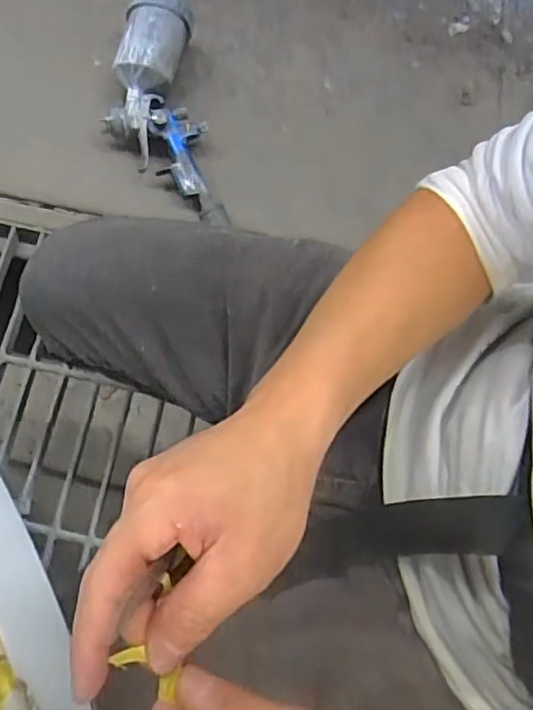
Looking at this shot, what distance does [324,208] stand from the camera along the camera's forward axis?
2.912ft

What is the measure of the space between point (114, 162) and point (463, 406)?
0.604 meters

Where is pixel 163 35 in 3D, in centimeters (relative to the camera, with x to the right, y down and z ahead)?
(-14.0, -43.7, 80.5)

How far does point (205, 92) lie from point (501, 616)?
2.440 ft

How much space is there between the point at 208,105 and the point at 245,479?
727 millimetres

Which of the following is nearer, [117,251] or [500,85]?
[117,251]

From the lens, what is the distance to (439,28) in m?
0.973

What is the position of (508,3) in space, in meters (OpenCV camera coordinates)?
(0.383, -0.555, 0.963)

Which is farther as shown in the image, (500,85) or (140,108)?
(500,85)

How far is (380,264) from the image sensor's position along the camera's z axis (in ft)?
1.219

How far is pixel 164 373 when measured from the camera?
576 mm

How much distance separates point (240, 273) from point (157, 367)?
0.394 ft

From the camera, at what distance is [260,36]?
3.128ft

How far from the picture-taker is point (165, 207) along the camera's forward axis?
0.852 meters

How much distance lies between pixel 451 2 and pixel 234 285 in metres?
0.752

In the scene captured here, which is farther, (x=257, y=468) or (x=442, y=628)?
(x=442, y=628)

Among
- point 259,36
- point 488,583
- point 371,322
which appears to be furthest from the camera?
point 259,36

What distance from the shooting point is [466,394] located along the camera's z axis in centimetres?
44.1

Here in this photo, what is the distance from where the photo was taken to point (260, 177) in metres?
0.859

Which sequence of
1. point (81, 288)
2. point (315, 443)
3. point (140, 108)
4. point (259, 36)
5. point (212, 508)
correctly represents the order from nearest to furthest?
point (212, 508)
point (315, 443)
point (81, 288)
point (140, 108)
point (259, 36)

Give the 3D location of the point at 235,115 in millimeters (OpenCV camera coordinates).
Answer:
(-45, -353, 896)

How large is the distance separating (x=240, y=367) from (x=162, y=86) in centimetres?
49.1

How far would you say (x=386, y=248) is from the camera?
378 millimetres
